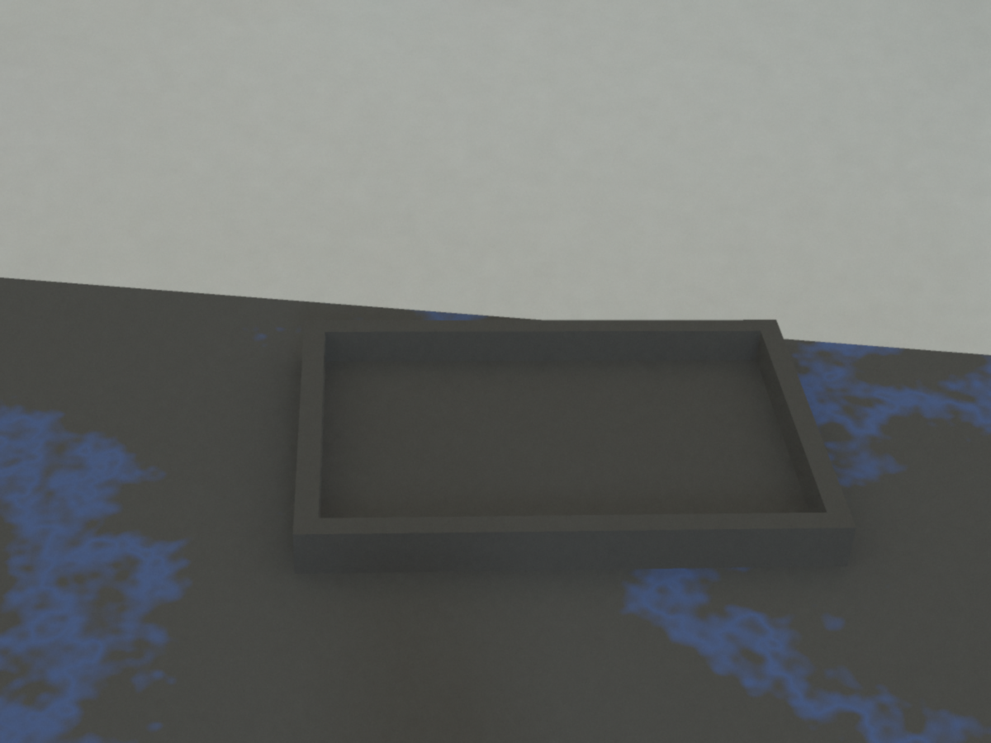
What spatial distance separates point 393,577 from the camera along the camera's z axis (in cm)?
49.4

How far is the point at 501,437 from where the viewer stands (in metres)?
0.549

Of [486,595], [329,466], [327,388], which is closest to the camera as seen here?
[486,595]

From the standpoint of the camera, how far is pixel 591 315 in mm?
2351

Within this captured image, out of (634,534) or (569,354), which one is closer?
(634,534)

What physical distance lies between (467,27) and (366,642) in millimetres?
2830

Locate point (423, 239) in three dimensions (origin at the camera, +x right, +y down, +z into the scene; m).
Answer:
(-0.112, -0.205, 2.509)

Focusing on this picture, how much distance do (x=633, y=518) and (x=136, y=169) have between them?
2282mm

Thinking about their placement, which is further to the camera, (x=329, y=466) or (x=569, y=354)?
(x=569, y=354)

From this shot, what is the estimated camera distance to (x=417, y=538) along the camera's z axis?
489 mm

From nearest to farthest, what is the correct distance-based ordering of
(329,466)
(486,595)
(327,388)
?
(486,595), (329,466), (327,388)

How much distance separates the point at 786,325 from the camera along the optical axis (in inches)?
92.57

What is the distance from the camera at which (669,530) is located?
49.4 centimetres

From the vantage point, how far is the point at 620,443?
54.9 cm

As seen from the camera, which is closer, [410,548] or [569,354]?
[410,548]

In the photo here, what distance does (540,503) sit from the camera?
0.521 m

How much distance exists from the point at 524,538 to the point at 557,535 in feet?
0.033

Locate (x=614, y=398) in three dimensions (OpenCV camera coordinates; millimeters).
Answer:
(42, 9, 571)

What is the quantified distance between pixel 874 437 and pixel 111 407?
0.266 metres

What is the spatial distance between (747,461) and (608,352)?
0.238ft

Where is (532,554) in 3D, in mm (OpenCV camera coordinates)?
(11, 56, 495)

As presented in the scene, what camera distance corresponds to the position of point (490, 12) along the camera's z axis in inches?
128.48

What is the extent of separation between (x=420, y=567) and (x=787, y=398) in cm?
14.5
